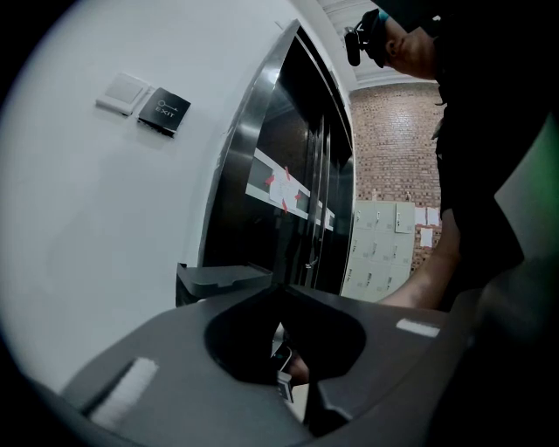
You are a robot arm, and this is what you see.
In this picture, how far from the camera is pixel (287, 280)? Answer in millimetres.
658 millimetres.
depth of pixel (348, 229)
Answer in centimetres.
Estimated at 143 centimetres.
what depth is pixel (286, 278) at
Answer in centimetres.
It's about 65 centimetres away.
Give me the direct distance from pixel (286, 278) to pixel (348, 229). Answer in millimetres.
Roughly 1120 millimetres in a straight line.
